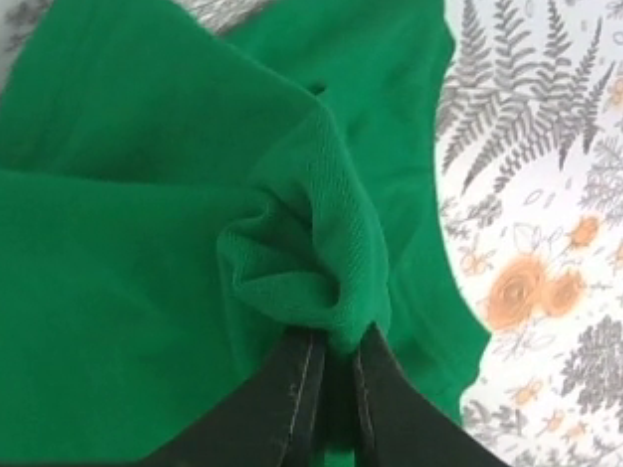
What is the distance between the camera and point 397,28?
12.1 in.
Looking at this photo, what's the depth of point 387,64?
12.4 in.
Is point 379,360 less than 10 in away from where the picture was taken? Yes or no?
Yes.
Let me check the distance from point 329,289 to point 379,360.
0.9 in.
What is the distance between the camera and point 558,122?
15.5 in.
Based on this photo, what's the distance between point 120,392 and point 387,64?
6.7 in.
